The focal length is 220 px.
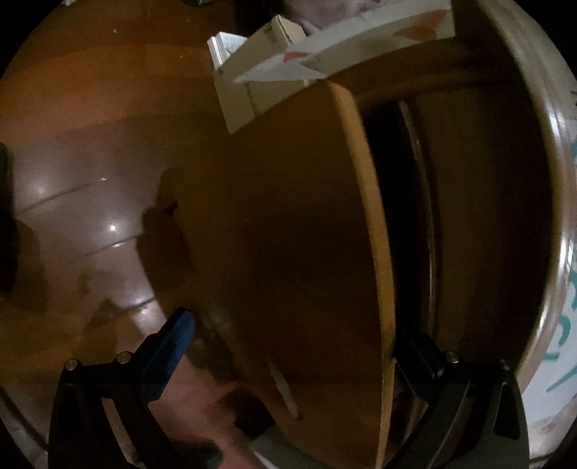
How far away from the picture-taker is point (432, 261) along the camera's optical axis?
13.4cm

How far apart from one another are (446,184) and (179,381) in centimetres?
54.4

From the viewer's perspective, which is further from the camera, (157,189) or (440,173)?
(157,189)

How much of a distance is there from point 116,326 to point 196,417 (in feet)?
0.992

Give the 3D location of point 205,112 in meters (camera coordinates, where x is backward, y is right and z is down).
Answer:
(-0.435, -0.195, -0.318)

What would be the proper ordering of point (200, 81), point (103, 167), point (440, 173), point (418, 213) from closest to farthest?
point (440, 173) < point (418, 213) < point (103, 167) < point (200, 81)

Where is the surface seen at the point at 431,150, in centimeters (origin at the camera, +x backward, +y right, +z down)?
(-10.9, 9.0, -5.9)

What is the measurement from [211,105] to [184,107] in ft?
0.241

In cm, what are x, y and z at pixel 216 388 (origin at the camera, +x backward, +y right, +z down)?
(-44.4, -17.4, 35.2)

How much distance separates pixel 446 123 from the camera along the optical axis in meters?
0.092

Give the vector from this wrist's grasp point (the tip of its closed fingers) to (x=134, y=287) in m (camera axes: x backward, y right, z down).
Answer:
(-0.202, -0.281, 0.042)

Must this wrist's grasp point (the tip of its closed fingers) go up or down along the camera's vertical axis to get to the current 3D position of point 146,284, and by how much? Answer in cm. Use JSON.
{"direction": "down", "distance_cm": 3.9}

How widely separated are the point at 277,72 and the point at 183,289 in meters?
0.406

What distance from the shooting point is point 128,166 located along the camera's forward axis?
32.1cm

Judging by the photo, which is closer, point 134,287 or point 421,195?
point 421,195

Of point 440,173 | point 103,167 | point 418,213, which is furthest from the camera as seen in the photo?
point 103,167

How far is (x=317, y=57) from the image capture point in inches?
5.94

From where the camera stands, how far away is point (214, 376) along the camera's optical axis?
443 millimetres

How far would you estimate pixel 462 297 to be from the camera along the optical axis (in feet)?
0.384

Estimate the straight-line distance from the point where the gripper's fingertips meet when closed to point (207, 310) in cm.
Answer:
37.4

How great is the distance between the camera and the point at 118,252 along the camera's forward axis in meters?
0.313

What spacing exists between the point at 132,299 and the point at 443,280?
451 millimetres

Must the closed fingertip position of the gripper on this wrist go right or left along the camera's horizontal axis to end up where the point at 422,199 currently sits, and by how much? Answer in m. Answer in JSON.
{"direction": "right", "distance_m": 0.090}

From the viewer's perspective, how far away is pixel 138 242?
0.343 m

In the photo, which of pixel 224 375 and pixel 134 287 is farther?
pixel 224 375

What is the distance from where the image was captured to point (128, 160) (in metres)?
0.320

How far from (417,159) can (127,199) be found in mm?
431
